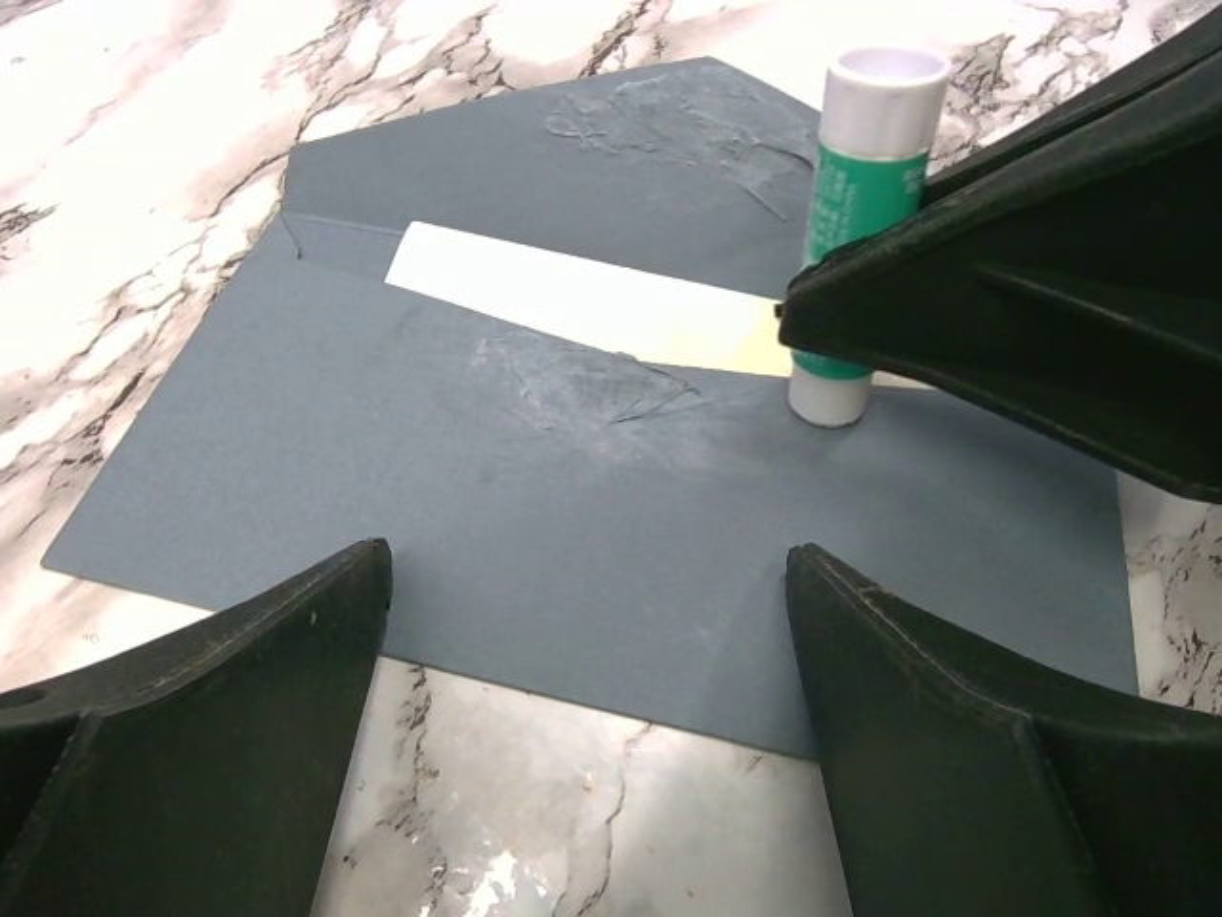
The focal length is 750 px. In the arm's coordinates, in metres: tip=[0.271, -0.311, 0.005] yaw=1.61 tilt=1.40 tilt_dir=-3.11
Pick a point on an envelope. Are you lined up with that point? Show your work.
Envelope: pixel (592, 501)
Spot straight below the gripper: (585, 571)
Offset right in the image ≈ 0.002 m
Offset up in the image ≈ 0.017 m
Image right, in the arm's axes = (cos(yaw), sin(yaw)) = (cos(1.61), sin(1.61)) = (-0.039, 0.999)
Image up, in the arm's axes = (-sin(yaw), cos(yaw)) = (-0.999, -0.039)
Move = offset right × image right + offset up × image up = 0.002 × (-0.039, 0.999) + 0.017 × (-0.999, -0.039) = (-0.017, 0.001) m
New position = tip + move = (0.271, -0.311) + (-0.017, 0.001) = (0.254, -0.310) m
Distance to move = √((-0.017)² + 0.001²) = 0.017 m
Lined up (within 0.02 m)? 0.017 < 0.02, so yes
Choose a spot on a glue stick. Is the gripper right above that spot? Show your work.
Glue stick: pixel (884, 94)
Spot straight below the gripper: (585, 571)
Offset right in the image ≈ 0.050 m
Offset up in the image ≈ 0.050 m
Image right, in the arm's axes = (cos(yaw), sin(yaw)) = (cos(1.61), sin(1.61)) = (-0.039, 0.999)
Image up, in the arm's axes = (-sin(yaw), cos(yaw)) = (-0.999, -0.039)
Move = offset right × image right + offset up × image up = 0.050 × (-0.039, 0.999) + 0.050 × (-0.999, -0.039) = (-0.052, 0.048) m
New position = tip + move = (0.271, -0.311) + (-0.052, 0.048) = (0.219, -0.263) m
Distance to move = √((-0.052)² + 0.048²) = 0.071 m
Lined up (within 0.02 m)? 0.071 ≥ 0.02, so no
